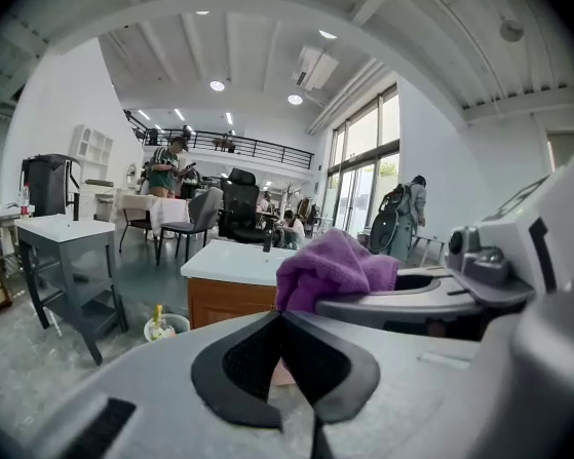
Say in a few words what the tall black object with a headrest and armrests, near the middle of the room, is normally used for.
sitting at a desk
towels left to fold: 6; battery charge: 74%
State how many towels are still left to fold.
There are 6 towels left to fold.
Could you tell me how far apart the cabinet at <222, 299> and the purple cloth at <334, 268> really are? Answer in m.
0.49
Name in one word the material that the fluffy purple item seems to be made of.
fabric
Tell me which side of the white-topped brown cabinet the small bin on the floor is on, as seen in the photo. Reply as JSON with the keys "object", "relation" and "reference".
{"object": "small bin", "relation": "left of", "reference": "white-topped brown cabinet"}
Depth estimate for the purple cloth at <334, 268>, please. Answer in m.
0.10
